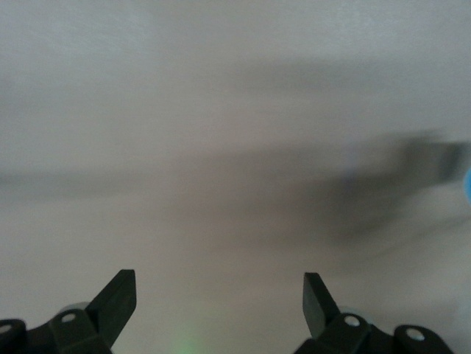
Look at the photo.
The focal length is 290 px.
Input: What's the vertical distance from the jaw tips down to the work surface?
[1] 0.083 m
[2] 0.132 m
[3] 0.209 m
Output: [3] 0.209 m
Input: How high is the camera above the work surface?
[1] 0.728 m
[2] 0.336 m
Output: [2] 0.336 m
